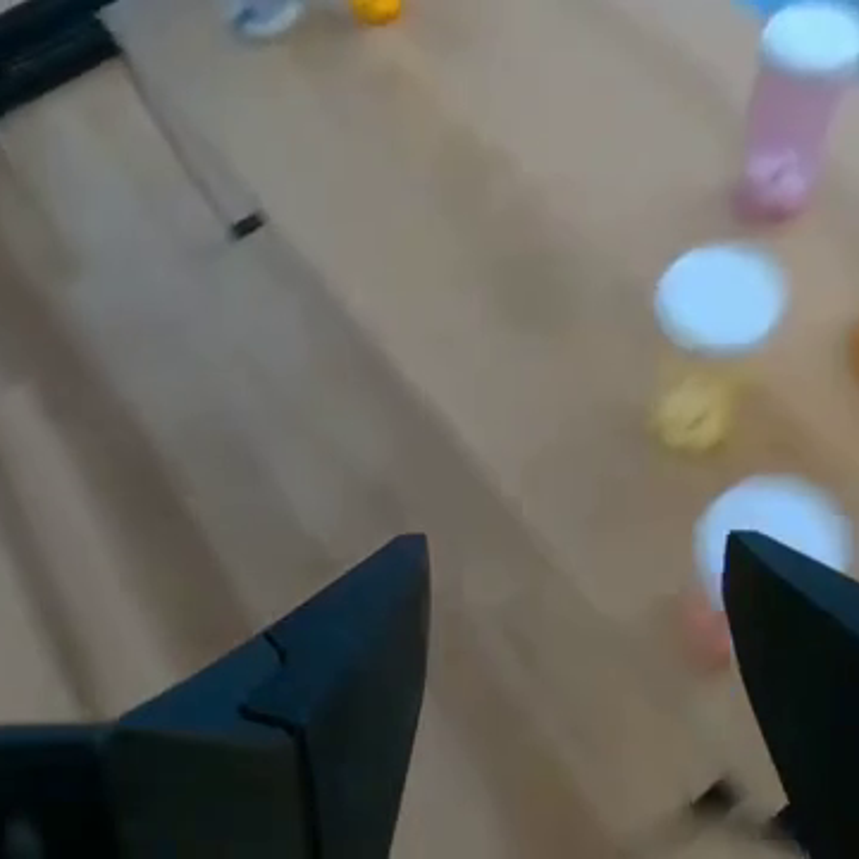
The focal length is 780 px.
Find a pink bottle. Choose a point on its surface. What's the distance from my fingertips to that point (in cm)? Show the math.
Where the fingertips would meet: pixel (593, 562), depth ≈ 10.9 cm
Pink bottle: pixel (795, 108), depth ≈ 21.0 cm
Forward = object depth - fingertip depth = 21.0 - 10.9 = 10.1 cm
Right of the fingertips ≈ 6.5 cm
Down from the fingertips ≈ -10.6 cm
Distance = √(forward² + right² + down²) = √(10.1² + 6.5² + (-10.6)²) = 16.0 cm
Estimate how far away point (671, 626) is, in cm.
20.0
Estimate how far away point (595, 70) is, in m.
0.289
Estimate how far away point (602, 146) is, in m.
0.272
